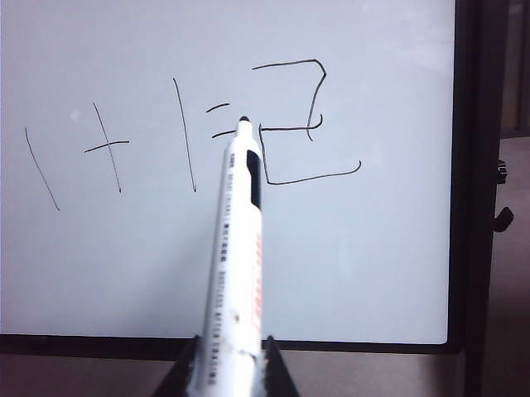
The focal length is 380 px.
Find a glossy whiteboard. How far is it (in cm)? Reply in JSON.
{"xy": [373, 265], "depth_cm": 44.2}
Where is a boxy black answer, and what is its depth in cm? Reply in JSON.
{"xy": [290, 129], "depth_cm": 38.7}
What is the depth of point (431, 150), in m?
0.372
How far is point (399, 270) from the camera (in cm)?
43.9
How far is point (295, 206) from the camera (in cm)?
42.6
